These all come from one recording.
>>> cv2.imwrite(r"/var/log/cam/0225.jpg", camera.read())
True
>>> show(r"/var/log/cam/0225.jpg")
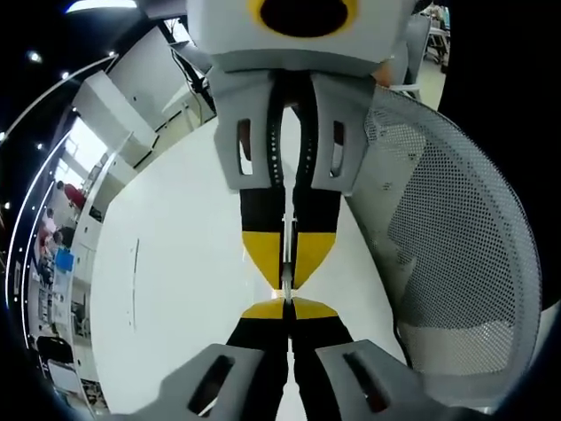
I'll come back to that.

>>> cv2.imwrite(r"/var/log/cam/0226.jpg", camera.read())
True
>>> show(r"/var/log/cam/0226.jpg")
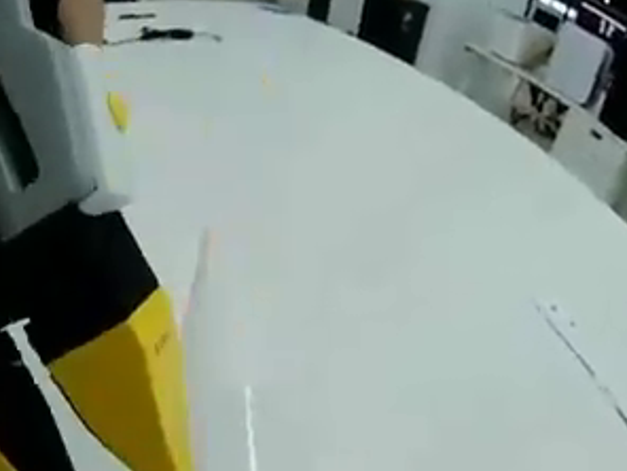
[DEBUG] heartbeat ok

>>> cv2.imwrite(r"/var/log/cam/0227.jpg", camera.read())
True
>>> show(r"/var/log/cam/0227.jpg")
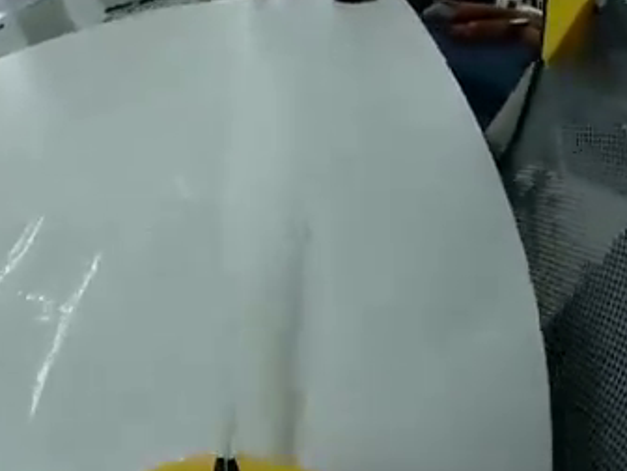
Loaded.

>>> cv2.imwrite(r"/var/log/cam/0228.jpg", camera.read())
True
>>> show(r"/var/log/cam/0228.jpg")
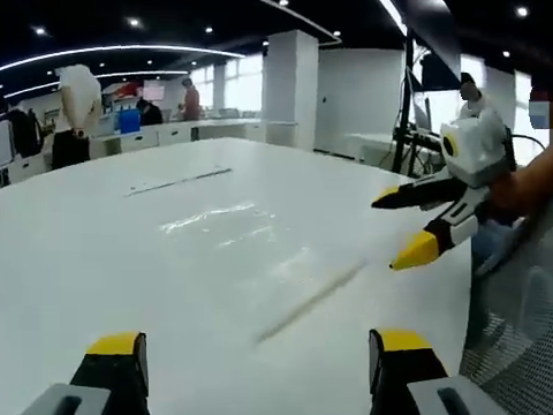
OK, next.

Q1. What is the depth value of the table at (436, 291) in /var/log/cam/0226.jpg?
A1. 483 mm

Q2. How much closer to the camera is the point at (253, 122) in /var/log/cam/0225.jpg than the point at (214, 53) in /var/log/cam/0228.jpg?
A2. 4804 mm

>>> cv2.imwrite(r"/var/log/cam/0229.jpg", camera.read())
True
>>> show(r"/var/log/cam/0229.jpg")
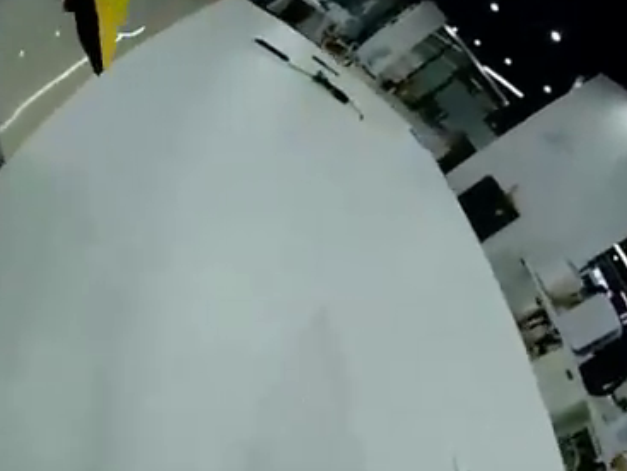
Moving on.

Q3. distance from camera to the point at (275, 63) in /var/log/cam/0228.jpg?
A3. 3851 mm

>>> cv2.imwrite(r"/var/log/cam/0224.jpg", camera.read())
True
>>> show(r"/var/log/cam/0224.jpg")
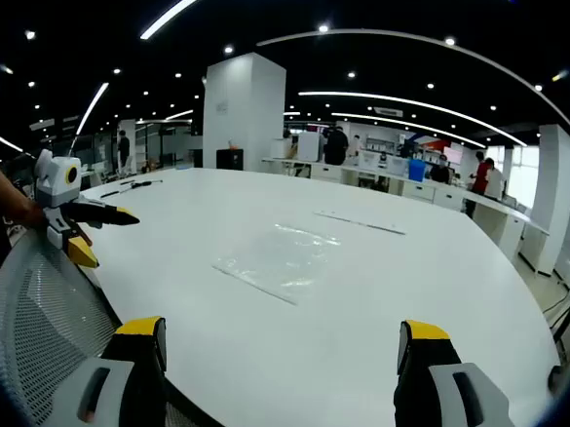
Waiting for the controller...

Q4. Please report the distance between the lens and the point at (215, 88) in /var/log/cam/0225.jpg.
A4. 73 mm

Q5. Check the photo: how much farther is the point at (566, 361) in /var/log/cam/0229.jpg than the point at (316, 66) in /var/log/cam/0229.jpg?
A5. 488 mm

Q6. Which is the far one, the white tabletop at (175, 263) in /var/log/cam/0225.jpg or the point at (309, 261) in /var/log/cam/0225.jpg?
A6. the white tabletop at (175, 263) in /var/log/cam/0225.jpg

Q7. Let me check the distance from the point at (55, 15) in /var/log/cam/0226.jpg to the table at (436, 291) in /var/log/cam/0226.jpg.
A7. 463 mm

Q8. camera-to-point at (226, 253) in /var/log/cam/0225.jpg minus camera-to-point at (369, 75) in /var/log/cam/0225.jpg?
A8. 262 mm

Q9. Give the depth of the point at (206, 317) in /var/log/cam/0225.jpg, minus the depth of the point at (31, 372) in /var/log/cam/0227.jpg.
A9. 100 mm

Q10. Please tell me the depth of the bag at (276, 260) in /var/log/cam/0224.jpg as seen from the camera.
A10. 377 mm

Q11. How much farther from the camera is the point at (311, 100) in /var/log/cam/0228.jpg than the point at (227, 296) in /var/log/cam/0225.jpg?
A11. 3799 mm

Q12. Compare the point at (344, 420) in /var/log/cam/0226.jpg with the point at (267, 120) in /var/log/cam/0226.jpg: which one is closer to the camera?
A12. the point at (344, 420) in /var/log/cam/0226.jpg

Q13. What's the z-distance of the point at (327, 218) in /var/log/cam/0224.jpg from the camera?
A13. 609 mm

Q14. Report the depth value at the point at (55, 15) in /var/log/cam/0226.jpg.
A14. 76 mm

